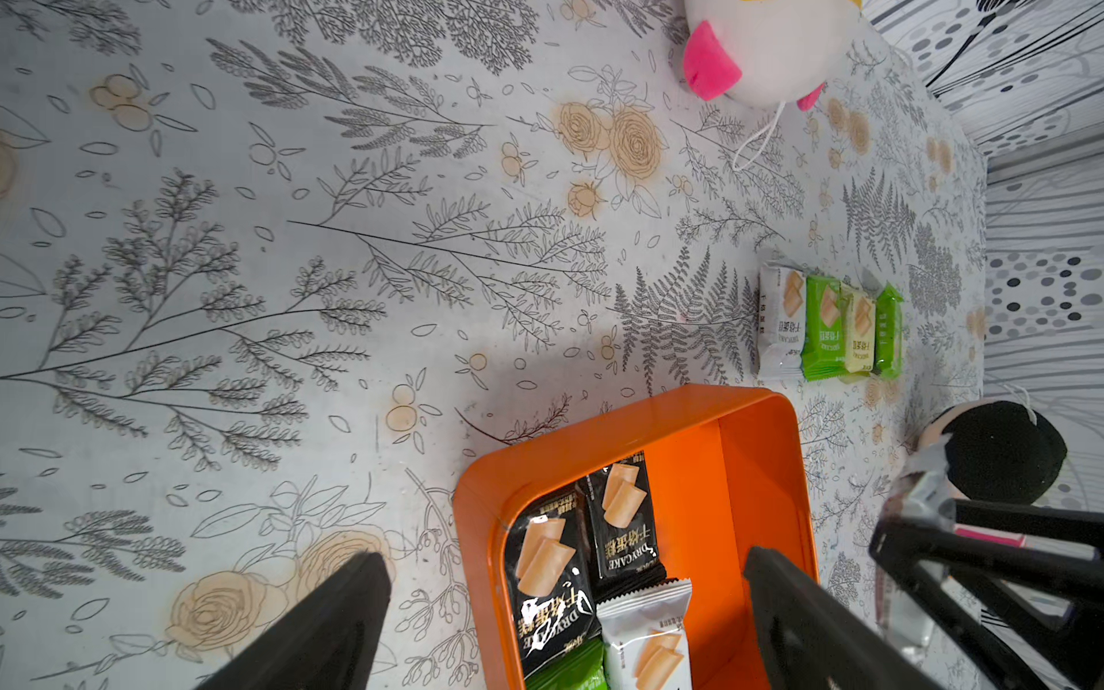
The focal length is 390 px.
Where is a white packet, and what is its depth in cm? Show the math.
Pixel: (641, 616)
Opposite edges: (602, 634), (685, 634)
Size in the image = 685 - 602 = 83 px
True size ≈ 4.4 cm
Depth = focal length · true size / size in the image = 390 · 4.4 / 83 = 20.7 cm
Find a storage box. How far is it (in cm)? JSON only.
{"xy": [719, 441], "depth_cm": 27.1}
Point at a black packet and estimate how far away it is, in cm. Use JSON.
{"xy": [554, 621], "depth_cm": 17.2}
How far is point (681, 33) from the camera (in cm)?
26.5
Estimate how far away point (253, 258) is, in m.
0.15
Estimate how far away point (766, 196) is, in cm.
30.8
